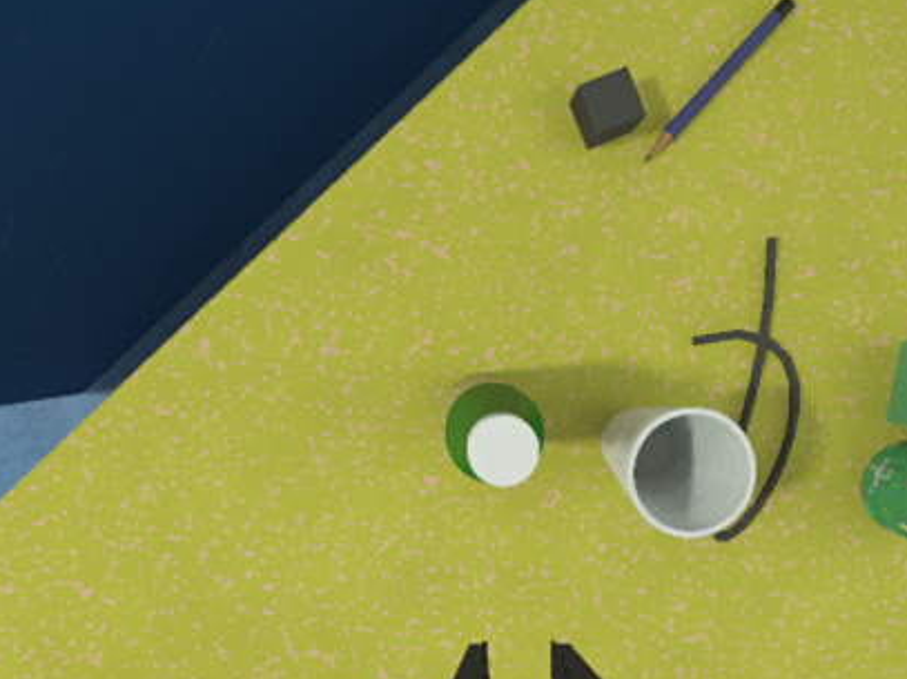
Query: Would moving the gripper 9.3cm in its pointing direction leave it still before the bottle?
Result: Yep.
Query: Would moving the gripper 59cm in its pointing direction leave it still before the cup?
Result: Nope.
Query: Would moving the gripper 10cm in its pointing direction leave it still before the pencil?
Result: Yep.
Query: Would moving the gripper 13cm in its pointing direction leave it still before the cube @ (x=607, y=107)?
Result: Yep.
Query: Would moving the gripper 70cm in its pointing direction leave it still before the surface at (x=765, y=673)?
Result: Nope.
